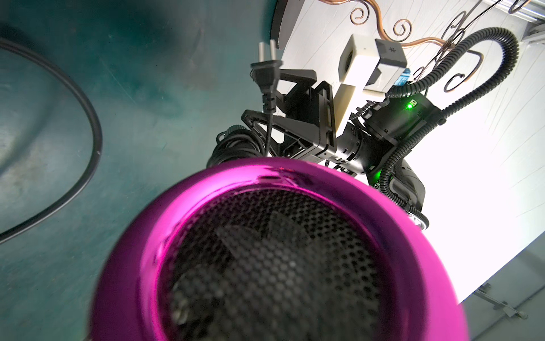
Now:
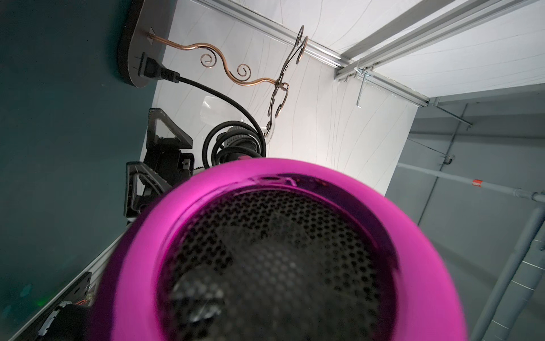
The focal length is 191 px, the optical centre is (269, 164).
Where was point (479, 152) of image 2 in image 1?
out of view
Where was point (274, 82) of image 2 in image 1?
[443, 43]
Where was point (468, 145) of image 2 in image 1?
out of view
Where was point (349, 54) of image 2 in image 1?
out of view
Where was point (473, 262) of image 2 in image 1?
out of view
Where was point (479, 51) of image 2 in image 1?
out of view
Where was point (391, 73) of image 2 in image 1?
out of view
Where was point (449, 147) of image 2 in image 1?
out of view
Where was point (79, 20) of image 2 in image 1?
out of view
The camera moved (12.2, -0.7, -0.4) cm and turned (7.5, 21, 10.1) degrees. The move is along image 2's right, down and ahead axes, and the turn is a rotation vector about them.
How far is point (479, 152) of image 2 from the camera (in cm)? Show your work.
In image 1: out of view, so can't triangulate
Depth ~ 216.5 cm
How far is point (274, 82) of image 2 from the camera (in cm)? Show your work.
In image 1: (443, 43)
Lens distortion: small, but non-square pixels can throw off triangulation
Depth ~ 47.0 cm
